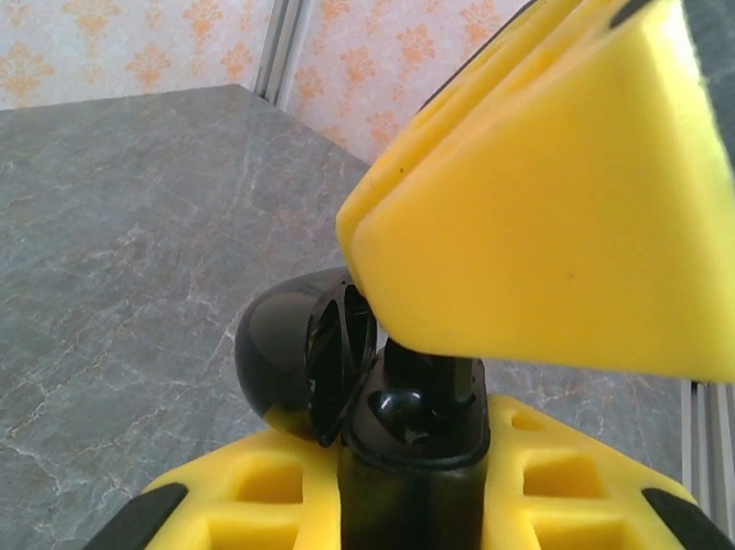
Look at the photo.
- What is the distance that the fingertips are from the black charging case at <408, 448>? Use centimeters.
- 3.1 centimeters.
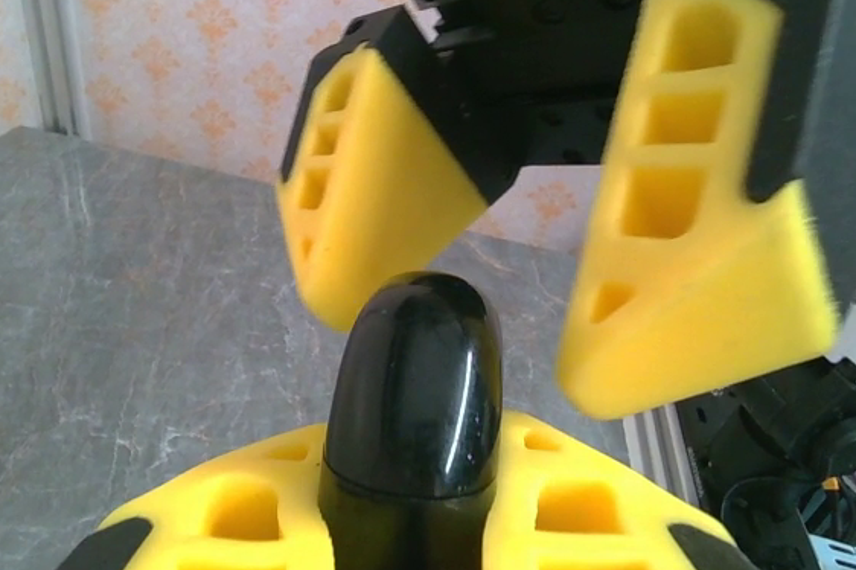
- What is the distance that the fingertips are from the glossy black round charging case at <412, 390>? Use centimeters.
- 3.3 centimeters.
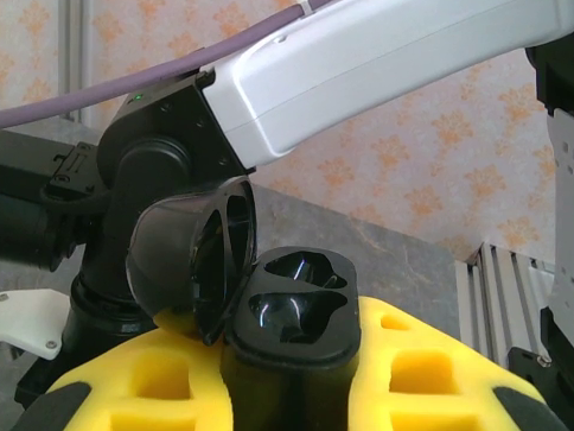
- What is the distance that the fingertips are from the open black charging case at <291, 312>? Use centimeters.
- 1.5 centimeters.
